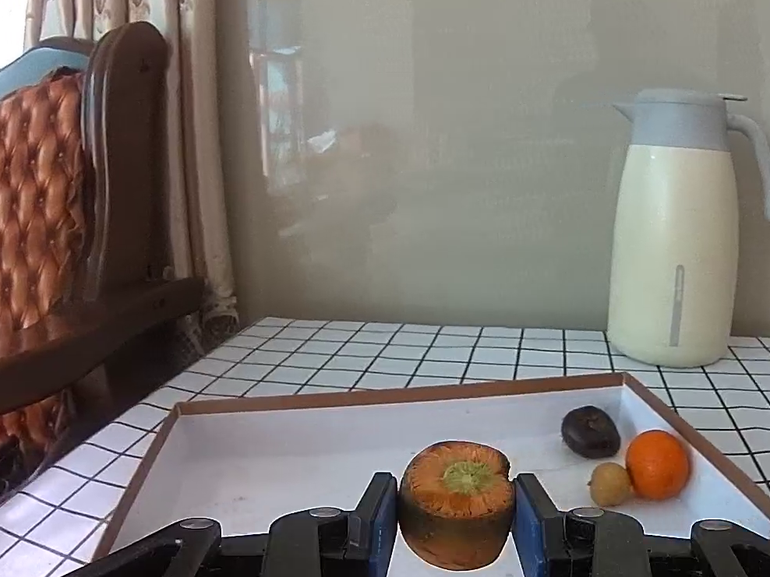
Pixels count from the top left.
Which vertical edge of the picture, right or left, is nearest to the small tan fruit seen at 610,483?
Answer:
right
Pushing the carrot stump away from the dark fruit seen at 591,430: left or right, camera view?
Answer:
left
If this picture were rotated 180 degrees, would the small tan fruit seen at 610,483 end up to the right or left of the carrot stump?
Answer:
left
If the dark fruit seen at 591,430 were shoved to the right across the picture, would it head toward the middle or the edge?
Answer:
the edge
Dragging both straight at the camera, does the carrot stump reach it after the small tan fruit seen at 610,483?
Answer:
no
